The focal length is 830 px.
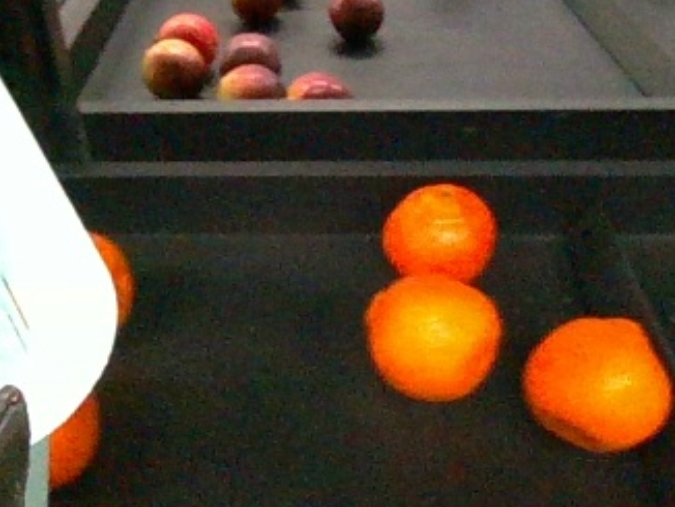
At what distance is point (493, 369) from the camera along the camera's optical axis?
0.63 metres

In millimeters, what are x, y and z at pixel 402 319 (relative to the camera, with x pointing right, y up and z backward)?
(45, -46, -582)

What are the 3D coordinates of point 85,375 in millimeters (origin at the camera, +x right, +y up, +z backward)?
(-58, -28, -188)

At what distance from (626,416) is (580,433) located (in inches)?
1.27

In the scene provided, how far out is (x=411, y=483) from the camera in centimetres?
55.6

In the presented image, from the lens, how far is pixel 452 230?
65.7cm

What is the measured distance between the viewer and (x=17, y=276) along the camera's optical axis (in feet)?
0.67

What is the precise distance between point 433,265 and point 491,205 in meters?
0.11

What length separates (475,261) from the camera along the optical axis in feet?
2.19

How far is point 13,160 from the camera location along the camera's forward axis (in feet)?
0.75

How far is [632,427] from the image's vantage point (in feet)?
1.72

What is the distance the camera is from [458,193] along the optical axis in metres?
0.69

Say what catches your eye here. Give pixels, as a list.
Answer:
- raised divider [630,32]
